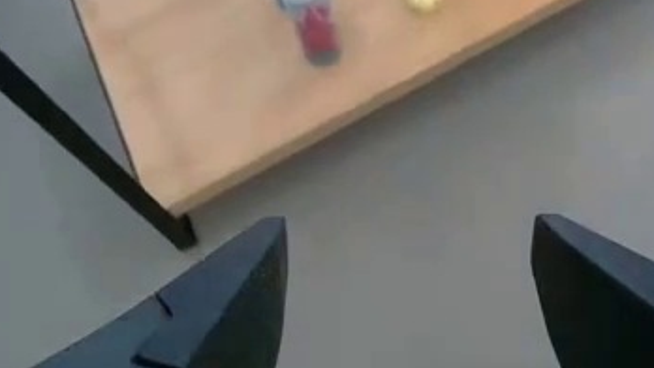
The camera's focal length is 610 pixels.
Distance of point (100,61) relative to point (527,106), in mm? Number only.
Answer:
285
What depth does the camera see the shelf located at (314,92) at, in mm? Number only.
Answer:
365
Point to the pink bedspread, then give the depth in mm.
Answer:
Pink bedspread not found
farther from camera: point (10,85) than point (478,2)?
Answer:
No
